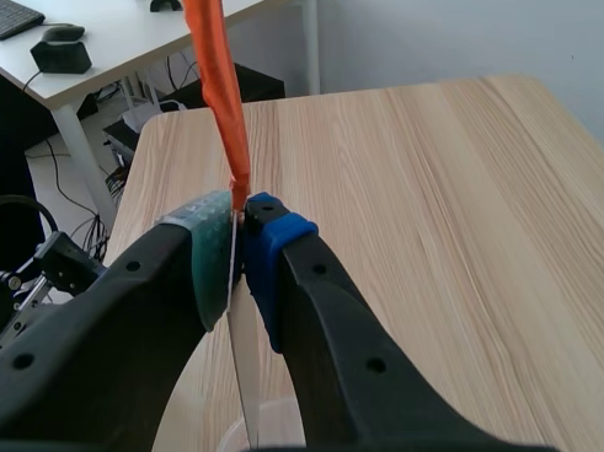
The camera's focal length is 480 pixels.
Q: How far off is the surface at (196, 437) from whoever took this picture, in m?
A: 0.384 m or so.
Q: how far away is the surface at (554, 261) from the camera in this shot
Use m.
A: The camera is 0.477 m from the surface at (554, 261).
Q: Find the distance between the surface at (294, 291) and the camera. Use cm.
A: Its depth is about 9.0 cm.
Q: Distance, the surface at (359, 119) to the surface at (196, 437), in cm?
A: Best guess: 46.4 cm.
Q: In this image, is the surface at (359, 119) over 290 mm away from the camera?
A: Yes
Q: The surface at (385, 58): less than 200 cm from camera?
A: Yes
